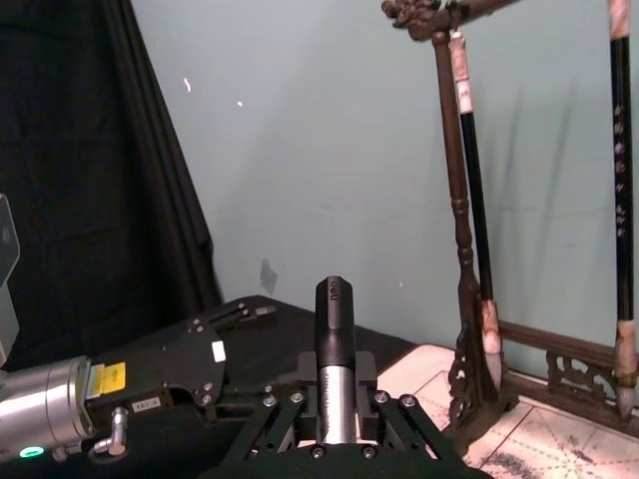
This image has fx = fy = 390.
| distance the spot at [50, 36] to the spot at [139, 191] (cm) | 34 |
| distance camera to the spot at [244, 134] (cm) | 71 |
| greater camera distance (the spot at [486, 259], the spot at [268, 46]) | spot at [268, 46] |
| the spot at [353, 50] distance to camera (cm) | 47 |
| lens-to-spot at [139, 191] distance (cm) | 88 |
| distance from camera to the spot at [586, 313] (cm) | 35 |
| distance between the spot at [244, 134] and the spot at [268, 46] (cm) | 17 |
| the spot at [50, 36] depth value (cm) | 77 |
